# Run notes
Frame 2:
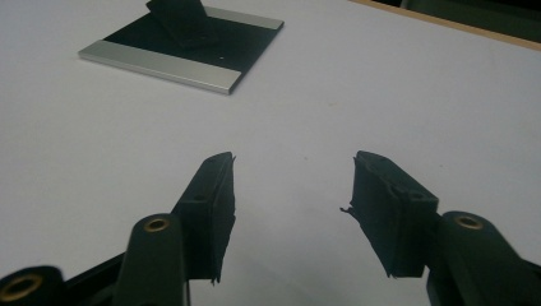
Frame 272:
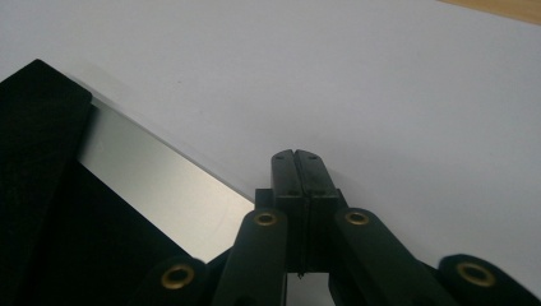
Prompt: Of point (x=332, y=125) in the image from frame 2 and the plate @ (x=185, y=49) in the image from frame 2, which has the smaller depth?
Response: point (x=332, y=125) in the image from frame 2

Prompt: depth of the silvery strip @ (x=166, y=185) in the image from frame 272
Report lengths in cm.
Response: about 12.4 cm

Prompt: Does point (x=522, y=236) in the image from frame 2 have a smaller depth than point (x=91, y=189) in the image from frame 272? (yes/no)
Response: no

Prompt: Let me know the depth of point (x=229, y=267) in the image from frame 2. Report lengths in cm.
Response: about 14.0 cm

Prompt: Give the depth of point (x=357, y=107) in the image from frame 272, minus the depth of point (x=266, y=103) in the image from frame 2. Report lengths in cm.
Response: -9.3 cm

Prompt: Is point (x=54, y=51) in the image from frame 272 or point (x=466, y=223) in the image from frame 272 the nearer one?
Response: point (x=466, y=223) in the image from frame 272

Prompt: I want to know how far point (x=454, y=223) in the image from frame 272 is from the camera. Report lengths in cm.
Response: about 10.8 cm

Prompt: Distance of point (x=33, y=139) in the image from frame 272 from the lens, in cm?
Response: about 12.6 cm

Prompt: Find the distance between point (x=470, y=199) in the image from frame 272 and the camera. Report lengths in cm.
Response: about 11.2 cm

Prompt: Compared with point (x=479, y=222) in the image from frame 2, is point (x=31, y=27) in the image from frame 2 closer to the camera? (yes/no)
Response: no

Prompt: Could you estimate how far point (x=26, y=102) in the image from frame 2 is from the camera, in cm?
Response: about 21.3 cm

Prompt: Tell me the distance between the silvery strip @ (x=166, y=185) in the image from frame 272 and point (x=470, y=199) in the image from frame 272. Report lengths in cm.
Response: about 12.9 cm

